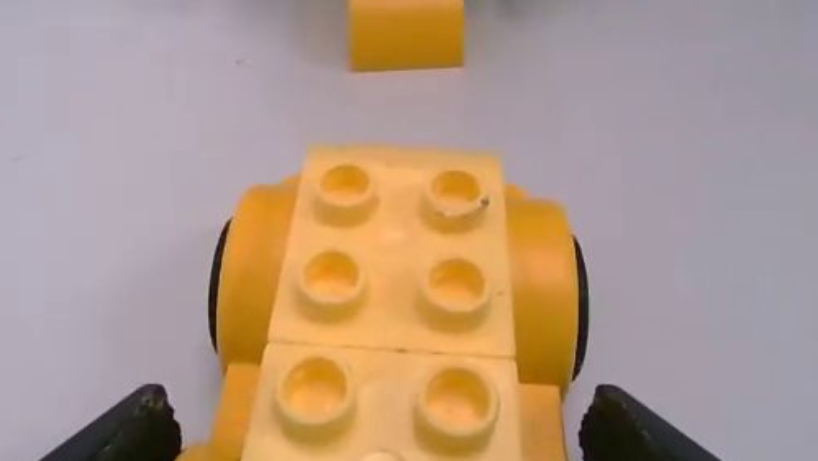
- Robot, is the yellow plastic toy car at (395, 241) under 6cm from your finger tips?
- yes
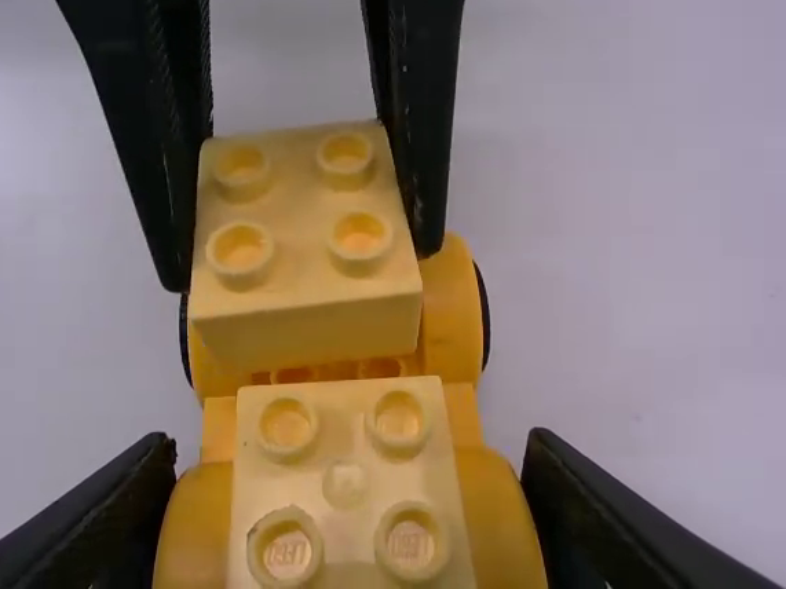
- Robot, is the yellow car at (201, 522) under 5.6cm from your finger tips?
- yes
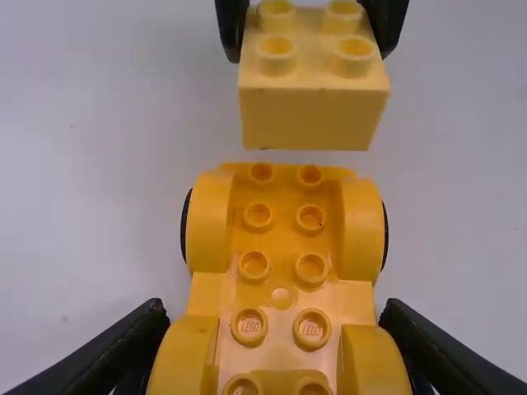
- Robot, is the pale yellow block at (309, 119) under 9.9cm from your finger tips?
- yes
